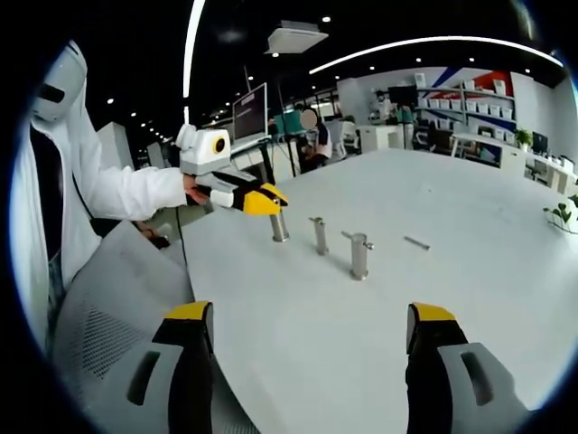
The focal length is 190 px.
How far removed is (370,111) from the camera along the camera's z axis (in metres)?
4.640

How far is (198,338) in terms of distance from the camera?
6.6 cm

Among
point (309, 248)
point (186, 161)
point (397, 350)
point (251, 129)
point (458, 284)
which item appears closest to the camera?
point (397, 350)

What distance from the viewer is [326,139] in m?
2.428

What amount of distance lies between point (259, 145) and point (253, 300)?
0.661 metres

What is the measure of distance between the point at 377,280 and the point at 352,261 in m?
0.045

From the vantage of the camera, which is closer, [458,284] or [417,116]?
[458,284]

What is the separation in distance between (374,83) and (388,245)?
6.089 m

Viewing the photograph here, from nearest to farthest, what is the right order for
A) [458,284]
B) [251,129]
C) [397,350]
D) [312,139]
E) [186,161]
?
[397,350]
[458,284]
[186,161]
[251,129]
[312,139]

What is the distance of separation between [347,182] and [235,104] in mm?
798

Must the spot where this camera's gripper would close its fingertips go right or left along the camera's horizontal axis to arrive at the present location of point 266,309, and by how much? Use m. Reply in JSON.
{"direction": "left", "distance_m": 0.049}

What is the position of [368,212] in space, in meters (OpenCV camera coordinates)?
(0.147, -0.017, 0.403)

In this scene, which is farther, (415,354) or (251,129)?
(251,129)

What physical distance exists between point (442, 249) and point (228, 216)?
53.4 centimetres

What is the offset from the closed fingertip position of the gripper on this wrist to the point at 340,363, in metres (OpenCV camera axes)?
(0.035, 0.081, 0.025)

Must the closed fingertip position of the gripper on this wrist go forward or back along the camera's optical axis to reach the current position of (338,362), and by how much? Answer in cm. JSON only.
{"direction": "forward", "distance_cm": 2.6}

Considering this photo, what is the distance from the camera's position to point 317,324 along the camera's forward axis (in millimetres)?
199

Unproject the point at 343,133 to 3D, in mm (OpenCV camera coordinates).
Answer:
(823, -1683, 3360)

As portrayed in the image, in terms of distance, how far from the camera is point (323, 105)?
16.434 ft

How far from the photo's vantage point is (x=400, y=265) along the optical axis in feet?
0.822

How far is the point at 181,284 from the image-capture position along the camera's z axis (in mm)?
292

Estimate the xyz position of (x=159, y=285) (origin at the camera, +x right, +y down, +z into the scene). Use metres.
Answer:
(-0.233, 0.106, 0.238)

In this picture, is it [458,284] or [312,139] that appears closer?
[458,284]

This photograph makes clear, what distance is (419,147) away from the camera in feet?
11.626

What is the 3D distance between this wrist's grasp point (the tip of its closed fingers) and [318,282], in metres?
0.138

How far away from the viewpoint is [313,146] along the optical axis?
2.510 metres

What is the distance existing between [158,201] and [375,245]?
375 mm
